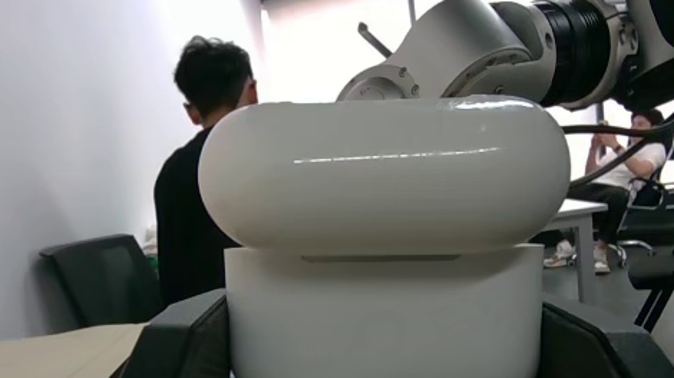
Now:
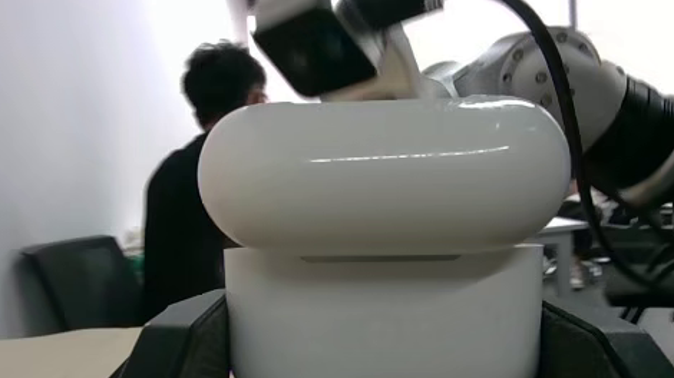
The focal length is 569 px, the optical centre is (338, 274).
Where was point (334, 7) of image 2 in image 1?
moved
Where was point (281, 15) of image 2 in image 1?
moved
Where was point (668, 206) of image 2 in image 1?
moved
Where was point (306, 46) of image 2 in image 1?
moved
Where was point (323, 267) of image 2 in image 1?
moved
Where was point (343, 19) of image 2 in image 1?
moved
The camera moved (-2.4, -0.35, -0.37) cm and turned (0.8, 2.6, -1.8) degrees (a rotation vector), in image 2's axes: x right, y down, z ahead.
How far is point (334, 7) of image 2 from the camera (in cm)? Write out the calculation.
Same point in image 1: it moved, so can't triangulate
Depth ~ 19.3 cm
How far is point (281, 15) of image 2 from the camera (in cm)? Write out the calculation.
Same point in image 1: it moved, so can't triangulate
Depth ~ 19.7 cm
